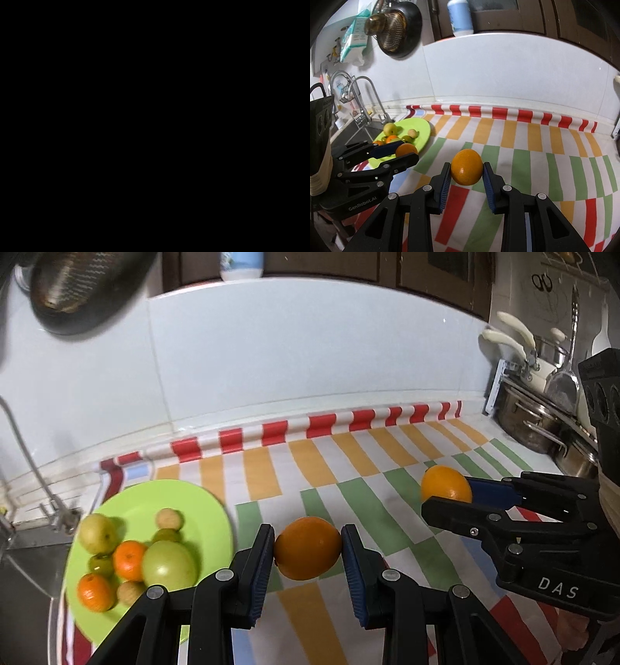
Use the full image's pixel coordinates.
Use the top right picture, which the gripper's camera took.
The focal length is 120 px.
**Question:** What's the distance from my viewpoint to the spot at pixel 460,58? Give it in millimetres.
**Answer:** 284 mm.

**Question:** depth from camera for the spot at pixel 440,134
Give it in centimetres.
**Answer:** 32.7 cm.

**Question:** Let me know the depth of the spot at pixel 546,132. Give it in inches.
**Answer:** 10.9 in.

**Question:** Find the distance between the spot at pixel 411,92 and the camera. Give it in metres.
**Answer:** 0.420 m.

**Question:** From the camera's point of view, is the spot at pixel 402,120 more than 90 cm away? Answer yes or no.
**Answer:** No.

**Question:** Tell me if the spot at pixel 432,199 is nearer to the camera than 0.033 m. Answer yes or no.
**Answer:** No.

